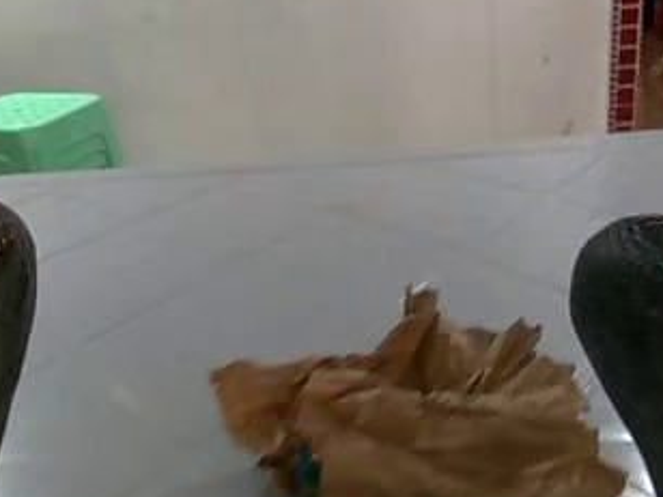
Which one is more distant from the lens: pixel (515, 366) or pixel (173, 248)?
pixel (173, 248)

Which one is more distant from the lens: pixel (478, 384) or pixel (556, 459)?
pixel (478, 384)

What's the distance from my viewpoint to pixel (130, 487)?
35 centimetres

Compute the depth of pixel (552, 448) in camera coordinates.
33 centimetres

Estimate depth: pixel (431, 448).
34 centimetres

If you measured straight from pixel (130, 487) to pixel (515, 366) with a ruler, what would you get?
17 centimetres

